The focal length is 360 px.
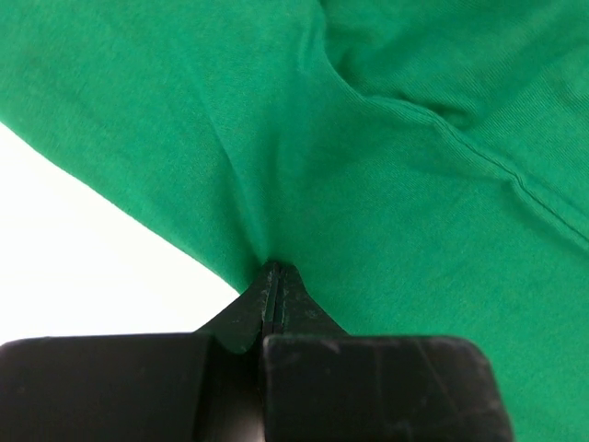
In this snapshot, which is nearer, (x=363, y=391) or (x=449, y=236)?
(x=363, y=391)

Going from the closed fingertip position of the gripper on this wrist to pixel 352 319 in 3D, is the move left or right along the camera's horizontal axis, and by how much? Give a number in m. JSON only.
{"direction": "right", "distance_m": 0.029}

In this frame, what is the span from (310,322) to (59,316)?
150 millimetres

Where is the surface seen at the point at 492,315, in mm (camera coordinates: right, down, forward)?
(78, 35, 142)

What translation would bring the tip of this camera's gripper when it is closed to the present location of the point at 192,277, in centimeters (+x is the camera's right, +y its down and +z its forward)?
(-4.0, 0.6, 0.7)

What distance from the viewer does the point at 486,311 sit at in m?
0.14

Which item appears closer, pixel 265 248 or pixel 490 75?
pixel 490 75

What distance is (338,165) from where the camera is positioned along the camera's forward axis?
0.431ft

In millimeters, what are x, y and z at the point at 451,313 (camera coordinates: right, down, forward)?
(62, 35, 143)

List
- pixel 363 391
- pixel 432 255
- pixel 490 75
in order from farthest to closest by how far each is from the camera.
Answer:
pixel 432 255
pixel 490 75
pixel 363 391

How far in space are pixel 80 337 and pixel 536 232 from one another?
146mm

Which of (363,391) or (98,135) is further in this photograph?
(98,135)

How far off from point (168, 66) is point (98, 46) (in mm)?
26

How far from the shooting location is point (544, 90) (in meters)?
0.12

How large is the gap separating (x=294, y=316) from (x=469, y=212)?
0.08 m

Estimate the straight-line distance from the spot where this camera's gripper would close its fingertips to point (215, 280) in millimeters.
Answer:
31

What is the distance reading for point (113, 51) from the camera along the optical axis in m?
0.13

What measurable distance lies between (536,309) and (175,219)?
0.15 metres

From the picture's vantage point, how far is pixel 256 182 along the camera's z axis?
0.14 meters

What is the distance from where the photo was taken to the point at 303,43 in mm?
121

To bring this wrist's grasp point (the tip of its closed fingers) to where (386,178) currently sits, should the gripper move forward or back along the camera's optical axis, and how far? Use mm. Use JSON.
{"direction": "back", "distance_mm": 19}

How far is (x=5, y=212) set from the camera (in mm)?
155

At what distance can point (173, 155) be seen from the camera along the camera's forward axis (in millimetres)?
136

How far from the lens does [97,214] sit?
151 mm

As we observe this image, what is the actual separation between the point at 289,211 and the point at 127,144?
6.6 cm

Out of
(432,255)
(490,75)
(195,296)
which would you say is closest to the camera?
(490,75)

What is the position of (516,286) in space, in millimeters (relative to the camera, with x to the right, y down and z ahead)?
(85, 24, 139)
